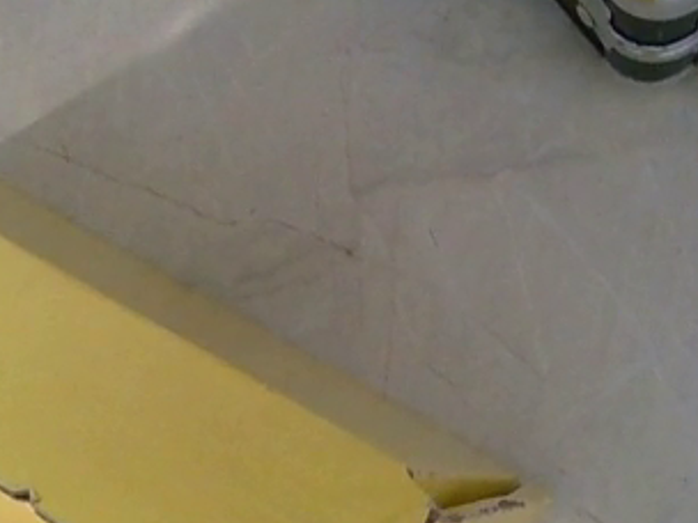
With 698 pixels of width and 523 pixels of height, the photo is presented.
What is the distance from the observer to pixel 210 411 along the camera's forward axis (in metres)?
0.103

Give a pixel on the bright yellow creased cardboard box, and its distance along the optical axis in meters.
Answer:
[53, 427], 0.099 meters

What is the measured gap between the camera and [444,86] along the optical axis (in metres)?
0.250

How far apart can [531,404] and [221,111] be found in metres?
0.122

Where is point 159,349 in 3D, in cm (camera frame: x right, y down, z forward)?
(-2.3, 1.1, 11.0)

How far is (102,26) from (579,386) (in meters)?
0.179

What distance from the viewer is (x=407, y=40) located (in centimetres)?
25.5

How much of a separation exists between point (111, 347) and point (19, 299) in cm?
1.5

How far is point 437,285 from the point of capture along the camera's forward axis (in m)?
0.240

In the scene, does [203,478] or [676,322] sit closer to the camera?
[203,478]

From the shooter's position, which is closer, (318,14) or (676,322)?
(676,322)

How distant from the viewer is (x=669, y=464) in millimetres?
218

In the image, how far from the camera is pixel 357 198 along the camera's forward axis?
0.251 metres

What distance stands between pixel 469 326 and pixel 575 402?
3.3cm

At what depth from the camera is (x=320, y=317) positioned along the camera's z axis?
0.247 m

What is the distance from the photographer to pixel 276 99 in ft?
0.860

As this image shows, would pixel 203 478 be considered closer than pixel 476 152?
Yes

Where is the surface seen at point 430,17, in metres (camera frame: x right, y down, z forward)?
(0.022, -0.067, 0.254)
